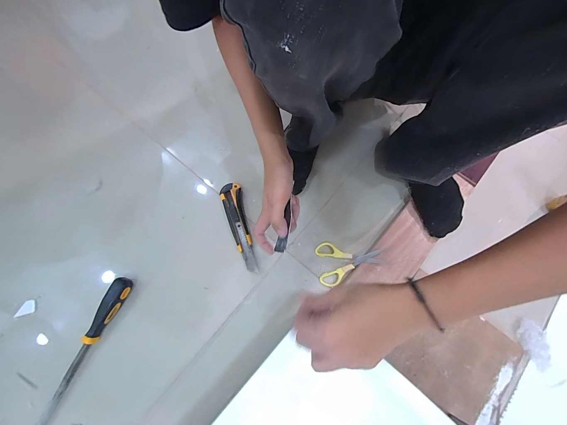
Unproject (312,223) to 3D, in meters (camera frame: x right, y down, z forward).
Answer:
(0.057, 0.021, 0.485)

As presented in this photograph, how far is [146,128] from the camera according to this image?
1.789 ft

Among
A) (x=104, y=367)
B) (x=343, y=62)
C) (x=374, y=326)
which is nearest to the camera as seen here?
(x=343, y=62)

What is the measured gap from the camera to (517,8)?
163 millimetres

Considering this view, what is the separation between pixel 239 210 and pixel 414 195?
0.34 m

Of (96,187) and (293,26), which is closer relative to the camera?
(293,26)

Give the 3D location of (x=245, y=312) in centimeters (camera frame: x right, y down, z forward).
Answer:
(-6.6, 17.3, 42.8)

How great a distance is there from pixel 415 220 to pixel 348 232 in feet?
0.41

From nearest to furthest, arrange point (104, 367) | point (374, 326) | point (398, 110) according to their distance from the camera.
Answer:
point (374, 326), point (104, 367), point (398, 110)

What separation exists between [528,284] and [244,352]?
37.5 cm

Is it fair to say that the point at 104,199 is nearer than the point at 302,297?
No

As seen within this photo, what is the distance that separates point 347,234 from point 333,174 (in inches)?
5.18

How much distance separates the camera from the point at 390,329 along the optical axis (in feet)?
0.76

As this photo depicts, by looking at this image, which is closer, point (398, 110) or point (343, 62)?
point (343, 62)

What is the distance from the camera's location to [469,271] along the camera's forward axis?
0.20 metres

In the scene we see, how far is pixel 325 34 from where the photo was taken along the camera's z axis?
155 millimetres

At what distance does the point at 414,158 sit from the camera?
377mm

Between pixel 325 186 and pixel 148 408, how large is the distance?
0.48 meters

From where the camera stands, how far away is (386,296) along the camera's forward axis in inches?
9.11

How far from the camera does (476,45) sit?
208 mm

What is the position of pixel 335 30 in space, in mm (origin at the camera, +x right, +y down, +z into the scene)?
(33, -112, 153)

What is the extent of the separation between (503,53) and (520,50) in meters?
0.01

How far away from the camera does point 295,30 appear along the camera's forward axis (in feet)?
0.50
